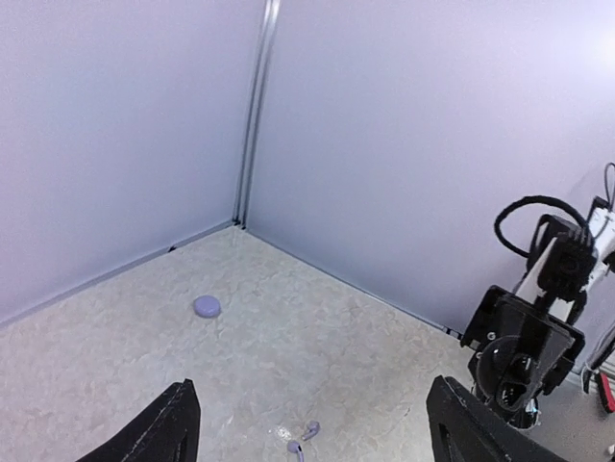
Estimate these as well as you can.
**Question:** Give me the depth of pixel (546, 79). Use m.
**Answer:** 0.487 metres.

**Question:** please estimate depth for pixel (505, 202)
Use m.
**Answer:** 0.605 metres.

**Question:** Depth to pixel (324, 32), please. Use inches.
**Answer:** 27.4 inches.

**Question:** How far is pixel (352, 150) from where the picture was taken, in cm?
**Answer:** 75.6 centimetres.

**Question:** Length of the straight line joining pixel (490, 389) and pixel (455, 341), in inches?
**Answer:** 22.1 inches.

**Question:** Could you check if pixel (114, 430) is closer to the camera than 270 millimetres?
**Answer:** No.

